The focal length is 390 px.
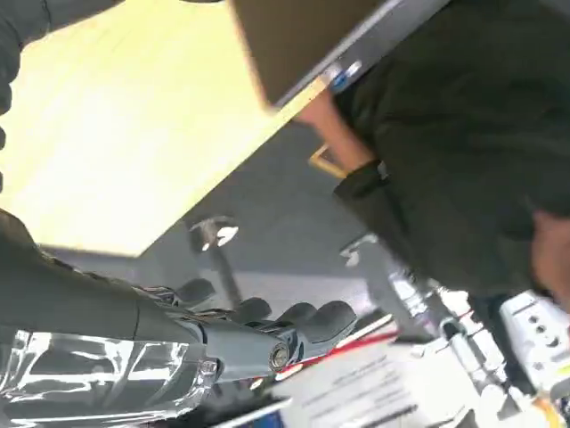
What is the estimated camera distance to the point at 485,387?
5.460ft

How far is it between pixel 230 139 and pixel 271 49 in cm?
35.9

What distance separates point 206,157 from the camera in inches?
21.80

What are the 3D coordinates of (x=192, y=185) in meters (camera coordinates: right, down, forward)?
(-0.143, -0.045, 0.591)

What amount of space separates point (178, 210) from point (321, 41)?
50.7cm

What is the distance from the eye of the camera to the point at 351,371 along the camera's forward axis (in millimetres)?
7160

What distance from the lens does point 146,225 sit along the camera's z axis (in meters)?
0.62

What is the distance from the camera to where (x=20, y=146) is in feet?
1.31

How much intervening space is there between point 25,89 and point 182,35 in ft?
0.53

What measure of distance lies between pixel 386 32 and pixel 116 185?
40.3 centimetres

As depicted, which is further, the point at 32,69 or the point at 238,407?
the point at 238,407

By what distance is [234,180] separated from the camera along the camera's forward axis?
1.95 m

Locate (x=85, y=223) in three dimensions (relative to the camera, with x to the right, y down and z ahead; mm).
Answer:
(-293, 14, 549)

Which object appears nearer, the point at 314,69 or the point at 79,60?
the point at 314,69

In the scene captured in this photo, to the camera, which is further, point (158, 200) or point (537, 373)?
point (537, 373)

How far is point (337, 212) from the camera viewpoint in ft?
9.45

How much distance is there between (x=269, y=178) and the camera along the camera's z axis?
209.4cm

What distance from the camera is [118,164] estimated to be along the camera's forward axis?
488 millimetres

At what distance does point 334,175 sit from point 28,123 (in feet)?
6.80

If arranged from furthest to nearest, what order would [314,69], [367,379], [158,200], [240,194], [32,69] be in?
1. [367,379]
2. [240,194]
3. [158,200]
4. [32,69]
5. [314,69]

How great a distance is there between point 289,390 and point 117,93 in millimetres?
7748

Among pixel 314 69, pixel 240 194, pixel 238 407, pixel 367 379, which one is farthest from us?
pixel 367 379

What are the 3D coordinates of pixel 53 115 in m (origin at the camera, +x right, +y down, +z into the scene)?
(-0.243, -0.104, 0.389)
